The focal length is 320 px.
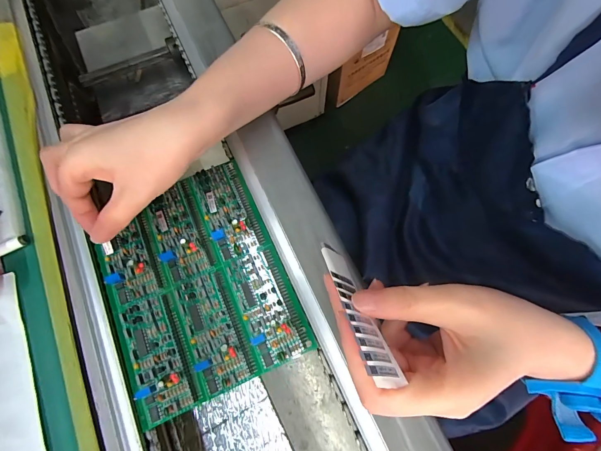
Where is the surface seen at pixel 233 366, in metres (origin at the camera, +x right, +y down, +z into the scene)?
(-0.047, 0.099, 0.226)

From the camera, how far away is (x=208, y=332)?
9.14 inches

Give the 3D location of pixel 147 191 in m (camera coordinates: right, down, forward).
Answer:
(-0.101, -0.022, 0.212)

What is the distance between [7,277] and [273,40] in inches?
10.11

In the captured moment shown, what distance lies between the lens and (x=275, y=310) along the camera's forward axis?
0.778 feet

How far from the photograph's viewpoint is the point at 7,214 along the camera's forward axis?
240 millimetres

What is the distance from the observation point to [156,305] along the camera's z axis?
0.240 meters

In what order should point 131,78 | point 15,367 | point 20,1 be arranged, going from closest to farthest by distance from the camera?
point 15,367
point 20,1
point 131,78

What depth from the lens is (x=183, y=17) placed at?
1.009 ft

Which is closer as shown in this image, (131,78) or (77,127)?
(77,127)

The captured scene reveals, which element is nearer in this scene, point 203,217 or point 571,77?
point 571,77

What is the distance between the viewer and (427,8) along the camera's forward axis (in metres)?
0.246

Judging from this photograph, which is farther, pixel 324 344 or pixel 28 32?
pixel 28 32

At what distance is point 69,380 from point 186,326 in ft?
0.249

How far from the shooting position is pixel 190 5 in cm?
31.4

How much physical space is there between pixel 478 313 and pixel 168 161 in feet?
0.647

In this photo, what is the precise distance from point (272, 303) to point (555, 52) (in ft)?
0.776

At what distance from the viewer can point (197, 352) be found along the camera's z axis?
0.227m

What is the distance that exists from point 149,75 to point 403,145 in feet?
1.140

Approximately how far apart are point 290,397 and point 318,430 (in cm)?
3.8

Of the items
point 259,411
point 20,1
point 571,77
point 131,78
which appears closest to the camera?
point 571,77

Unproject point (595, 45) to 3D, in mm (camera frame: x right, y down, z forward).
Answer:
(159, -97, 174)

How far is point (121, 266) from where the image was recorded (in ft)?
0.807
